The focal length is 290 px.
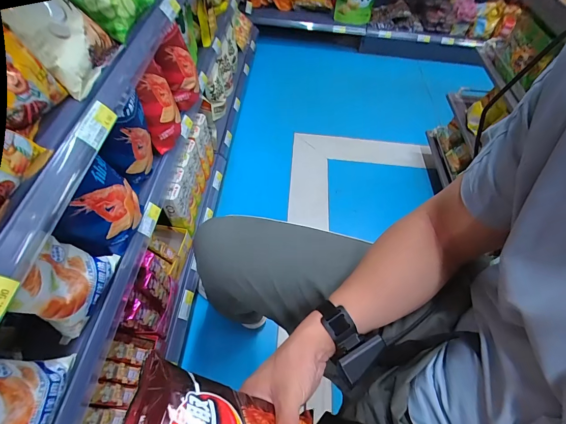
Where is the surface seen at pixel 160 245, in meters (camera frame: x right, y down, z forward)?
(-0.346, 0.094, 0.831)

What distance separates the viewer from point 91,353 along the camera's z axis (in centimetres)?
59.5

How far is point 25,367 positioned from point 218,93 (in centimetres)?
110.6

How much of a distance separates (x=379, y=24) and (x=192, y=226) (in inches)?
83.25

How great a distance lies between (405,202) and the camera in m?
1.626

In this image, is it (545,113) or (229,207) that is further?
(229,207)

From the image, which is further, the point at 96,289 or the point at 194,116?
the point at 194,116

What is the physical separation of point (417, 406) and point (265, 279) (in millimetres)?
260

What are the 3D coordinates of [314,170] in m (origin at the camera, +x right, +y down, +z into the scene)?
(0.163, -0.212, 1.502)

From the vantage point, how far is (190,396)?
283 millimetres

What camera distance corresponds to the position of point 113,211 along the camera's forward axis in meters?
0.546

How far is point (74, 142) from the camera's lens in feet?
1.403

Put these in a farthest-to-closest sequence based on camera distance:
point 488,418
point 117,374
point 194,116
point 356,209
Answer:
1. point 356,209
2. point 194,116
3. point 117,374
4. point 488,418

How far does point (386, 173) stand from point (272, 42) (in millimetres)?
1237

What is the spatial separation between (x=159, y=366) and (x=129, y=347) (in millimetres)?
466

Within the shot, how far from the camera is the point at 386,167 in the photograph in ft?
4.982

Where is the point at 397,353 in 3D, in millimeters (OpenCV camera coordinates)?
(154, 191, 395)

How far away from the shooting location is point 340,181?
4.959 feet

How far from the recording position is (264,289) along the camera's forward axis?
470 mm

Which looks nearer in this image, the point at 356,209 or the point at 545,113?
the point at 545,113

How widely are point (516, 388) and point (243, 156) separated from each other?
5.463ft

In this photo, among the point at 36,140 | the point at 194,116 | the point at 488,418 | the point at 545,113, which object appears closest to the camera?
the point at 545,113

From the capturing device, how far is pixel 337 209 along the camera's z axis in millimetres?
1586
